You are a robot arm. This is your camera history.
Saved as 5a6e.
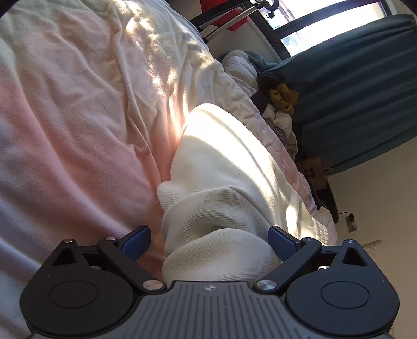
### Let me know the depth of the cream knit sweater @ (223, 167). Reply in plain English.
The photo places the cream knit sweater @ (223, 167) at a depth of 6.6 inches.

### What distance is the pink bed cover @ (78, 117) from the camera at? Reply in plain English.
The camera's distance to the pink bed cover @ (78, 117) comes out to 5.0 inches.

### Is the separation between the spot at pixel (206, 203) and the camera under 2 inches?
No.

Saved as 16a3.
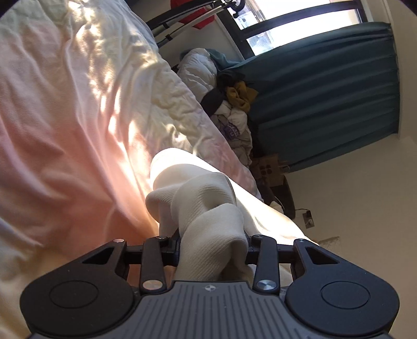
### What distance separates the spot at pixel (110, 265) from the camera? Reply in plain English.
In camera coordinates, the spot at pixel (110, 265) has a depth of 2.7 inches.

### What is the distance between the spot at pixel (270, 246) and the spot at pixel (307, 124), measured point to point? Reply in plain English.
The distance of the spot at pixel (270, 246) from the spot at pixel (307, 124) is about 77.8 inches.

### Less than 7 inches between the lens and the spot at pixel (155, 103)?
No.

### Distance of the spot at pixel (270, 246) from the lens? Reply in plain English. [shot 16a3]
The camera's distance to the spot at pixel (270, 246) comes out to 3.6 inches.

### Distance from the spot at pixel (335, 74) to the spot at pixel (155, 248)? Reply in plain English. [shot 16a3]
distance from the spot at pixel (155, 248) to the spot at pixel (335, 74) is roughly 75.5 inches

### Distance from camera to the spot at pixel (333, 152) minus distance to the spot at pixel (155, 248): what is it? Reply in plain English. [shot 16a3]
How much farther the spot at pixel (333, 152) is than the spot at pixel (155, 248) from the camera: 71.9 inches.

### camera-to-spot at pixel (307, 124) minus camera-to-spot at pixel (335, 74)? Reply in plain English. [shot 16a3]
Subtracting the depth of the spot at pixel (335, 74) from that of the spot at pixel (307, 124) gives 17.8 inches.

